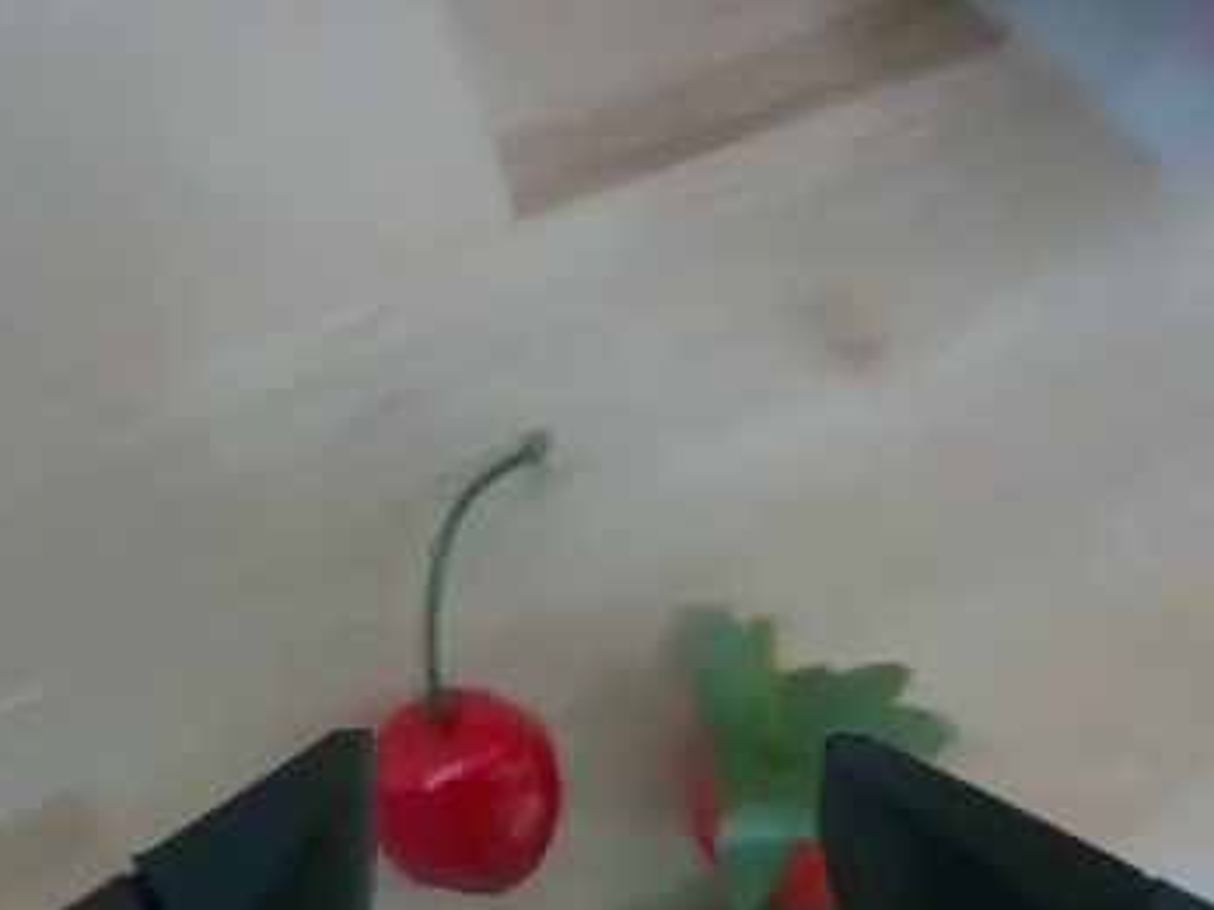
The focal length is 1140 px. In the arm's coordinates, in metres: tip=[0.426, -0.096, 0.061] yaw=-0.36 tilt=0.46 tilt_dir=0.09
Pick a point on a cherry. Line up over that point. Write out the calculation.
Cherry: pixel (463, 785)
Going straight down, the gripper lands at: (475, 707)
Gap right in the image ≈ -0.002 m
Gap up in the image ≈ -0.009 m
Image right, in the arm's axes = (cos(yaw), sin(yaw)) = (cos(-0.36), sin(-0.36)) = (0.936, -0.352)
Image up, in the arm's axes = (-sin(yaw), cos(yaw)) = (0.352, 0.936)
Move = gap right * image right + gap up * image up = -0.002 * (0.936, -0.352) + (-0.009) * (0.352, 0.936) = (-0.005, -0.008) m
New position = tip + move = (0.426, -0.096) + (-0.005, -0.008) = (0.421, -0.104) m
Length of the move = sqrt((-0.005)^2 + (-0.008)^2) = 0.009 m
Lined up to begin with (within 0.02 m)? 0.009 < 0.02, so yes
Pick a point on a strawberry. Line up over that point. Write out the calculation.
Strawberry: pixel (778, 792)
Going straight down, the gripper lands at: (475, 707)
Gap right in the image ≈ 0.039 m
Gap up in the image ≈ -0.014 m
Image right, in the arm's axes = (cos(yaw), sin(yaw)) = (cos(-0.36), sin(-0.36)) = (0.936, -0.352)
Image up, in the arm's axes = (-sin(yaw), cos(yaw)) = (0.352, 0.936)
Move = gap right * image right + gap up * image up = 0.039 * (0.936, -0.352) + (-0.014) * (0.352, 0.936) = (0.032, -0.027) m
New position = tip + move = (0.426, -0.096) + (0.032, -0.027) = (0.458, -0.123) m
Length of the move = sqrt(0.032^2 + (-0.027)^2) = 0.042 m
Lined up to begin with (within 0.02 m)? 0.042 >= 0.02, so no
